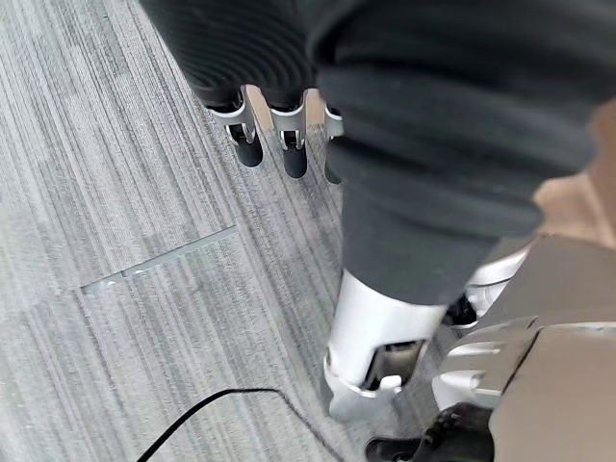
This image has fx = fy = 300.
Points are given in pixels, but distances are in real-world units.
The distance of point (582, 428) from point (118, 361) is about 65 cm.
The distance from the camera to point (582, 428) comes out to 10 cm.
Point (88, 422) is more remote from the camera than point (404, 279) by 48 cm.
Point (404, 279) lies at a distance from point (475, 395) of about 11 cm.
The front-to-back separation from point (475, 395) back to point (118, 361) is 41 cm.
The camera is separated from point (52, 227) by 57 cm.
Point (318, 382) lies at roughly 56 cm from the camera.
As the crow flies, point (52, 227) to point (88, 422) is 36 cm.
